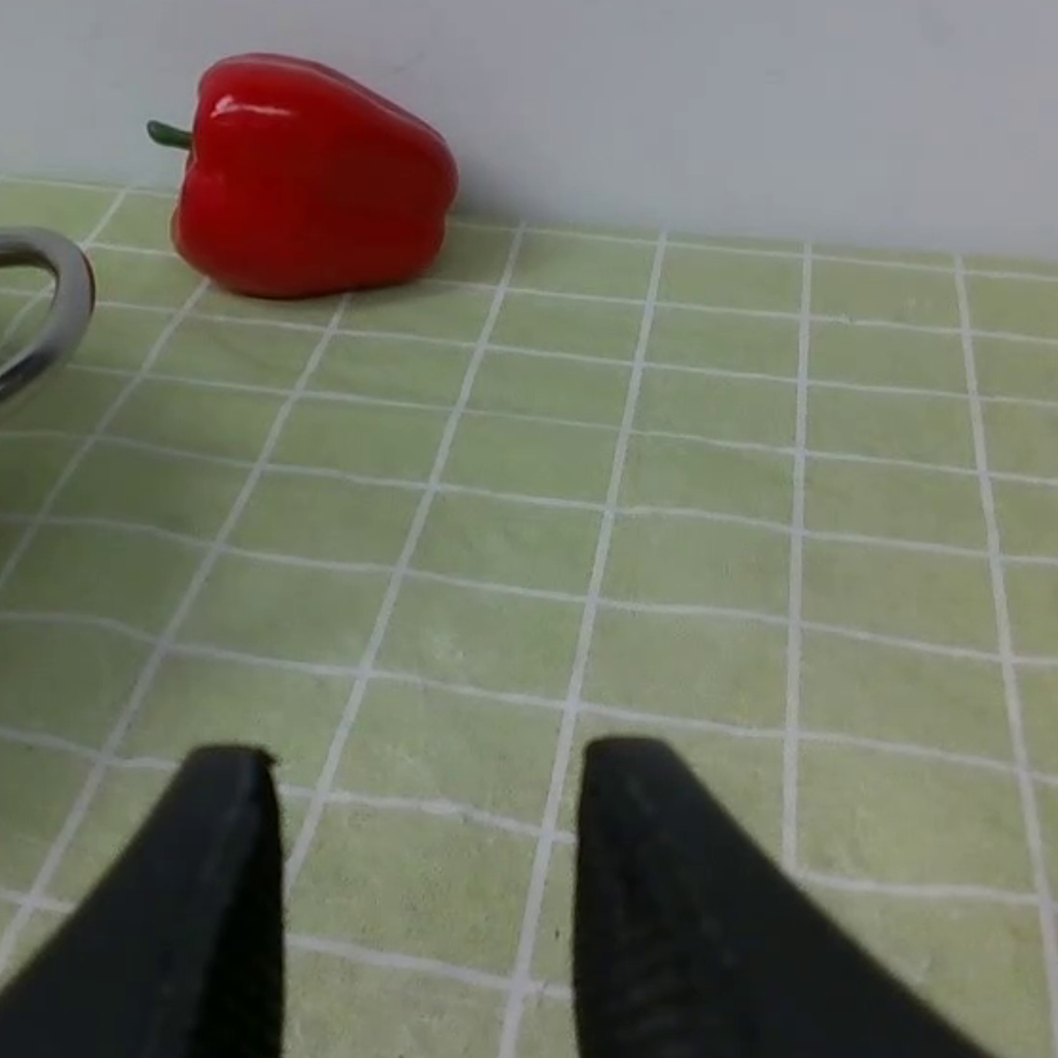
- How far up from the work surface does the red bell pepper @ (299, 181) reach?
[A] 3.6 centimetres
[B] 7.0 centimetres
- [B] 7.0 centimetres
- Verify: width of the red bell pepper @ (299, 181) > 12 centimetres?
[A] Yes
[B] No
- [B] No
